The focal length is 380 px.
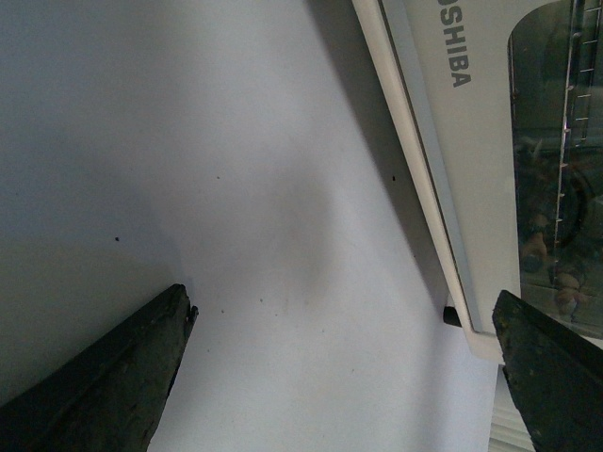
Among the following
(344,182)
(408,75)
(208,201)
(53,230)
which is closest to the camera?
(53,230)

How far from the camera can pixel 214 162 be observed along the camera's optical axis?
111 mm

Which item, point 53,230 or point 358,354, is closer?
point 53,230

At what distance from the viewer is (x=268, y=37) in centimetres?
13.0

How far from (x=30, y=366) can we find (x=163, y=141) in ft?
0.19

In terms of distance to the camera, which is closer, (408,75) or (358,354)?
(408,75)

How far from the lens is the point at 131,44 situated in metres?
0.09

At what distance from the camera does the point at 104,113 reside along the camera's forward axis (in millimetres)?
84

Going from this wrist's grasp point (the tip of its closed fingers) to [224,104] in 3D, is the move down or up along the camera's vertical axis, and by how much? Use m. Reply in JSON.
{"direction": "up", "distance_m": 0.057}

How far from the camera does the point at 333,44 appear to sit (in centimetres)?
16.6

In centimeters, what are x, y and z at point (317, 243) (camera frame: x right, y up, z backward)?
(0.7, -0.5, -16.1)

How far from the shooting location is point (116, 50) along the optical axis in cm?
8.5

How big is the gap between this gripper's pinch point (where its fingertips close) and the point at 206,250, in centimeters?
4.1

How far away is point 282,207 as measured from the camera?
5.46 inches

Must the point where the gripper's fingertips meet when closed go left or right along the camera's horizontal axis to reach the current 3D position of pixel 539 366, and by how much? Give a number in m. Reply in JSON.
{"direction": "right", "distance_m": 0.042}

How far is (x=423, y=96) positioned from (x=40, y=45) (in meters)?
0.13

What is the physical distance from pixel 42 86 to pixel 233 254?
6.5cm

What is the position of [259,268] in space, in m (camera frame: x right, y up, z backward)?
(-0.014, -0.013, -0.129)

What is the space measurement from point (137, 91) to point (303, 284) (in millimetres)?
94

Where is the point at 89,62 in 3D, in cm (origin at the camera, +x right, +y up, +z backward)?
(-4.6, 3.6, -8.0)

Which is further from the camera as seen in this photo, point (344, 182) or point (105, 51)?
point (344, 182)

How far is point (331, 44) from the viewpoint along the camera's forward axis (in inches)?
6.47

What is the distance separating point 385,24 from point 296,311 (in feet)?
0.37

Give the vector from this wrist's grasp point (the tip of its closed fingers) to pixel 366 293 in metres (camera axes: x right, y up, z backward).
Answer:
(0.025, -0.015, -0.105)

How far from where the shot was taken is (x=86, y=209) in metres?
0.08

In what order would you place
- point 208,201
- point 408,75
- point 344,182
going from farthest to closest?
point 344,182 > point 408,75 > point 208,201
